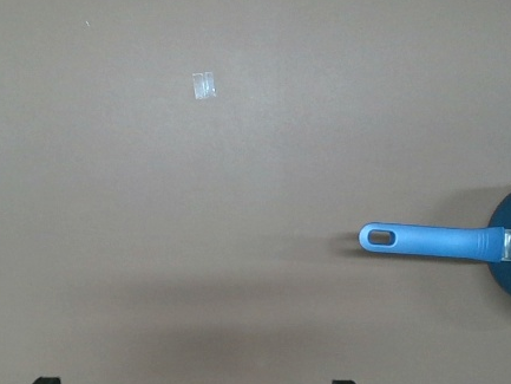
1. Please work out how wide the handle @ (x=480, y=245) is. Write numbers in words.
three centimetres
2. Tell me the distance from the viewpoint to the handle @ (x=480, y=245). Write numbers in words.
forty-seven centimetres
